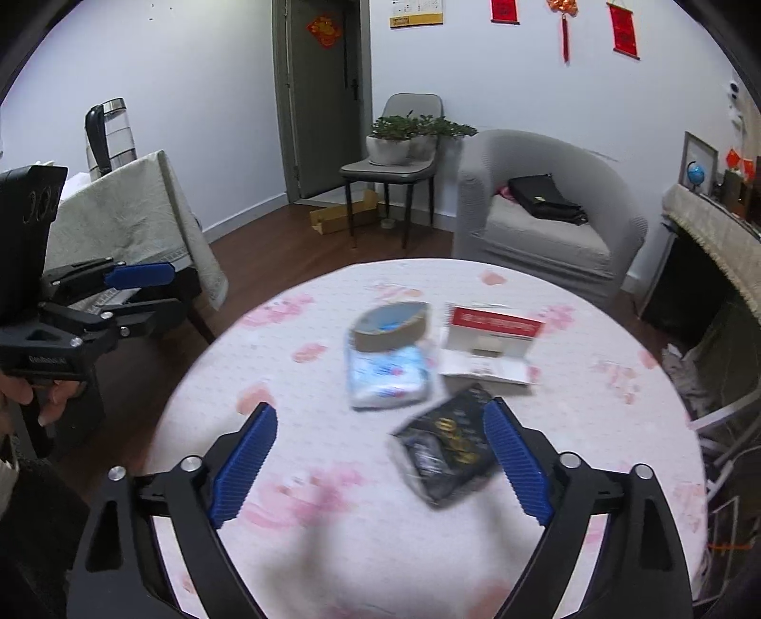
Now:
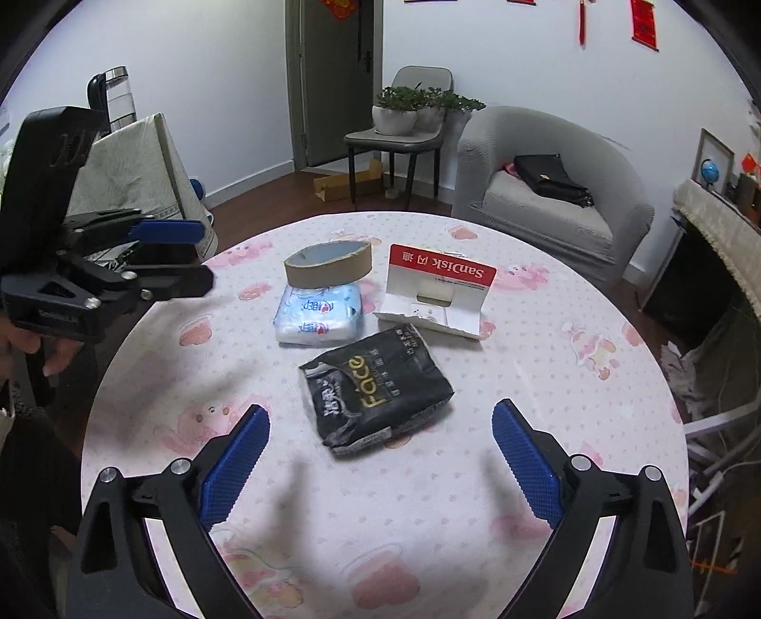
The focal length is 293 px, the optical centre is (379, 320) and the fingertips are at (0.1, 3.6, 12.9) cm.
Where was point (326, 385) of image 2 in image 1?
[422, 449]
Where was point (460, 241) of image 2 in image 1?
[492, 287]
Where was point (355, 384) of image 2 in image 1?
[447, 444]
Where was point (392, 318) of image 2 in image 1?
[458, 376]
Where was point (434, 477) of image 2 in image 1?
[513, 509]
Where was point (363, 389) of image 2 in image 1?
[458, 448]
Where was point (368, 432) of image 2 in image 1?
[462, 482]
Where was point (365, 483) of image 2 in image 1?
[461, 524]
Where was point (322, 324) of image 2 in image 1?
[397, 389]
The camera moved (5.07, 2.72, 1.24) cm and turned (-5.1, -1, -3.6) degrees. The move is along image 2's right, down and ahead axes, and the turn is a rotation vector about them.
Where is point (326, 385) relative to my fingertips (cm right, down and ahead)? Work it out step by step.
Same point in image 1: (422, 449)
Lens distortion: small
Without the rotation = (422, 449) rotated by (5.1, 1, 3.6) degrees = (419, 422)
Shift in x = 419 − 326 = 93 px
Pixels from centre = 419 − 379 = 40 px
Depth = (focal length × move right − pixels from centre × move ahead) ÷ shift = (293 × 5.07 − 40 × 1.24) ÷ 93 = (1485.51 − 49.6) ÷ 93 = 1435.91 ÷ 93 = 15.4 cm
Right of the camera ≈ -2.9 cm
Down from the camera ≈ 3.6 cm
Offset = (right, down, depth) − fingertips = (-2.9, 3.6, 15.4) − (0.1, 3.6, 12.9) = (-3.0, 0.0, 2.5) cm
Between the fingers? no
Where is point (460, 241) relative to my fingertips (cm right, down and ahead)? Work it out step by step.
Same point in image 1: (492, 287)
Lens distortion: too large to triangulate
Depth by eye ≈ 29.4 cm
Right of the camera ≈ 8.6 cm
Down from the camera ≈ -8.4 cm
Offset = (right, down, depth) − fingertips = (8.6, -8.4, 29.4) − (0.1, 3.6, 12.9) = (8.5, -12.0, 16.5) cm
Between the fingers? no
